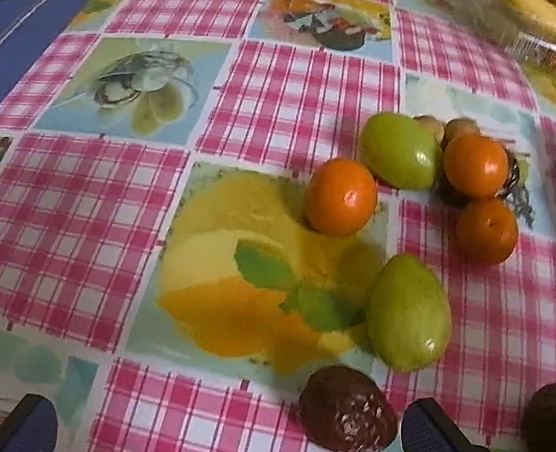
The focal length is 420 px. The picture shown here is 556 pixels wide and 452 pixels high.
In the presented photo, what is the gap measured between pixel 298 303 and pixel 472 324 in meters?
0.095

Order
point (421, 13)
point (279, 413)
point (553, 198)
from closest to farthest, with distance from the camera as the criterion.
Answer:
point (279, 413) < point (553, 198) < point (421, 13)

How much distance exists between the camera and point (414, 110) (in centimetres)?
28.0

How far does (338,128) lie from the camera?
0.868ft

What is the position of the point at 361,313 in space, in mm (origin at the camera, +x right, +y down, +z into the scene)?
(41, 42, 198)

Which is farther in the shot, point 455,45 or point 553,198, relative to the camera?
point 455,45

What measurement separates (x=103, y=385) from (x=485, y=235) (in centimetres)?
20.3

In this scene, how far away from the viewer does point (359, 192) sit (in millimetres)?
197

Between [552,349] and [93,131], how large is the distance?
313mm

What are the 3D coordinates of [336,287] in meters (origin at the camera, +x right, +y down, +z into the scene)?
(0.029, 0.030, 0.205)

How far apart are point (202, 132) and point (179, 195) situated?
50 mm

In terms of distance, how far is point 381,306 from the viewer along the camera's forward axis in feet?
0.561

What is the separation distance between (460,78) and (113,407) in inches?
13.10

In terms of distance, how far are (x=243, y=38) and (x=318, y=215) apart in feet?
0.614

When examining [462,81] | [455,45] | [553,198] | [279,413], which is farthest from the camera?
[455,45]

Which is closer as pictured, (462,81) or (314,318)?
(314,318)

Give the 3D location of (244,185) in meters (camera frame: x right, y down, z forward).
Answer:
(-0.018, -0.023, 0.233)

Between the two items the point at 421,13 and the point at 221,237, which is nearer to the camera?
the point at 221,237

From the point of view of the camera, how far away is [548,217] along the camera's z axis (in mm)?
243

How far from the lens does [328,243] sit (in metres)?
0.217

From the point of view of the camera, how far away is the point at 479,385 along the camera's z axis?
0.595 ft

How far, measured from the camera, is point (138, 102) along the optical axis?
267 millimetres

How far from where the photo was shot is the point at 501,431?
16.9 cm
